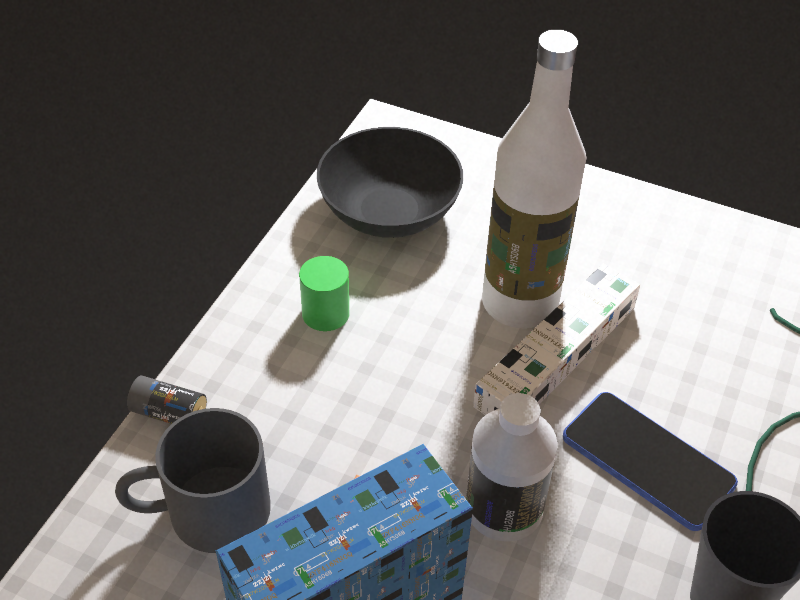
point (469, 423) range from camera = 99.0 cm
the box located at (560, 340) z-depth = 100.9 cm
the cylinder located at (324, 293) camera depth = 101.7 cm
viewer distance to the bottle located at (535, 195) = 93.6 cm
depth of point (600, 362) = 103.8 cm
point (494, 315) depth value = 106.9 cm
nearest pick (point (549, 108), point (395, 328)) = point (549, 108)
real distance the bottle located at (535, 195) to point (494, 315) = 16.9 cm
